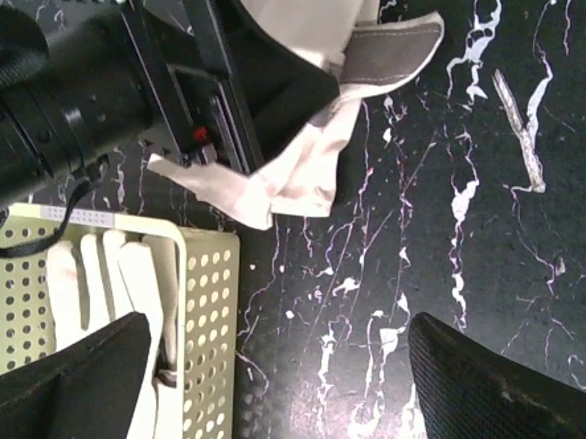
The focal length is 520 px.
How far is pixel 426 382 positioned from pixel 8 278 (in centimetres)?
42.5

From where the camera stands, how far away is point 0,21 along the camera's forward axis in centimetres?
17.9

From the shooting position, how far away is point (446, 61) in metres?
0.34

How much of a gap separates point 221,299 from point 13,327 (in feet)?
0.68

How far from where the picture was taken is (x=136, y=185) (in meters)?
0.47

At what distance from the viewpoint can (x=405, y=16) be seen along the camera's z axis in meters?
0.36

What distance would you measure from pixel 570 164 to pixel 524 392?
0.882ft

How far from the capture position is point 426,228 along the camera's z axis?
35.3 centimetres

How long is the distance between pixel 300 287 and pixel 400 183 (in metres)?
0.11

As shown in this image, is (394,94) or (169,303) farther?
(169,303)

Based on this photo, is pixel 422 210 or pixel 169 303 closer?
pixel 422 210

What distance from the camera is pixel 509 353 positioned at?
0.33 metres

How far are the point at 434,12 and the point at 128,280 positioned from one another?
30.3 cm

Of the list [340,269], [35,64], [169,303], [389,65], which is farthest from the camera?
[169,303]

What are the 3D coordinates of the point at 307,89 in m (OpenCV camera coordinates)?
(0.008, -0.068, 0.278)

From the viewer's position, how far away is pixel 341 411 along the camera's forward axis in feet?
1.26

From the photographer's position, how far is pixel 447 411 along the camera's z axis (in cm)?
11.2

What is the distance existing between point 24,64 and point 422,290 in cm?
27.0

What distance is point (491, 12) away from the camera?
13.07 inches

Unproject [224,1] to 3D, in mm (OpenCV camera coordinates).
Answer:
(-29, -90, 222)

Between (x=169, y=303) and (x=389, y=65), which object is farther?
(x=169, y=303)

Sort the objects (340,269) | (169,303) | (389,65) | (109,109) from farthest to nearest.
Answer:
(169,303) > (340,269) > (389,65) > (109,109)

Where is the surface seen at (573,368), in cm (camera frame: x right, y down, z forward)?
(17.4, 9.2, 31.5)
